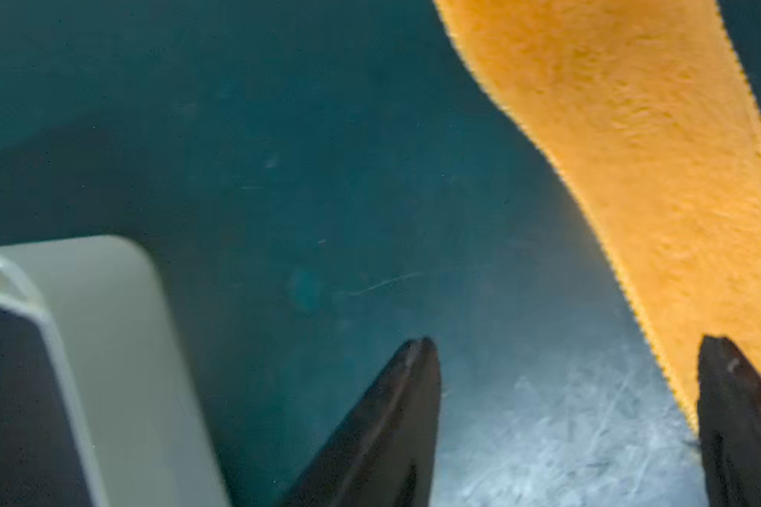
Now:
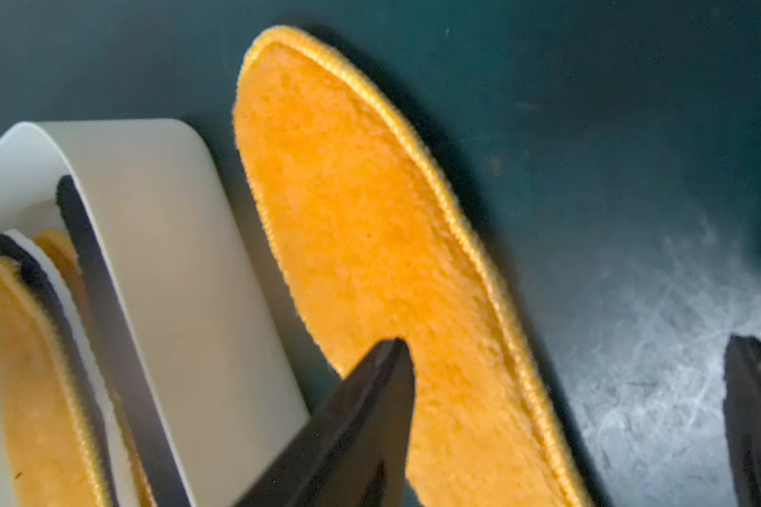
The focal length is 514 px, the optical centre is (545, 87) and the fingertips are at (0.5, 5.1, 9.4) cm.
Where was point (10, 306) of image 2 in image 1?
out of view
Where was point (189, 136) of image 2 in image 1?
[139, 259]
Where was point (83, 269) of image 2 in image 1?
out of view
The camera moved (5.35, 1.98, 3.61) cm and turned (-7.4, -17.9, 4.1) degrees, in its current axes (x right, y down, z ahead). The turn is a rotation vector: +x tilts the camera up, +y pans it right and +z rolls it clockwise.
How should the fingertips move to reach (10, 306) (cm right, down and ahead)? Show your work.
In image 1: out of view, so can't triangulate
Depth by eye ≈ 21.0 cm
Right of the camera ≈ -22.0 cm
Down from the camera ≈ 8.4 cm
Offset = (right, down, depth) − fingertips = (-22.0, 8.4, 21.0) − (0.5, 5.1, 9.4) = (-22.5, 3.3, 11.6) cm
Between the fingers? no
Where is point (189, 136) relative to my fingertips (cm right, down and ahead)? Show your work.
In image 1: (139, 259)
Lens distortion: small
Without the rotation = (139, 259) rotated by (7.4, 17.9, -4.1) degrees = (370, 185)
Shift in x = 370 − 189 = 181 px
Pixels from centre = 370 − 545 = -175 px
Depth = (focal length × move right − pixels from centre × move ahead) ÷ shift = (514 × 5.35 − (-175) × 3.61) ÷ 181 = (2749.9 − (-631.75)) ÷ 181 = 3381.65 ÷ 181 = 18.7 cm
Right of the camera = (x − centre x) × depth ÷ focal length = (189 − 545) × 18.7 ÷ 514 = -13.0 cm
Down from the camera = (y − centre y) × depth ÷ focal length = (136 − 87) × 18.7 ÷ 514 = 1.8 cm
Offset = (right, down, depth) − fingertips = (-13.0, 1.8, 18.7) − (0.5, 5.1, 9.4) = (-13.5, -3.3, 9.3) cm
Between the fingers? no
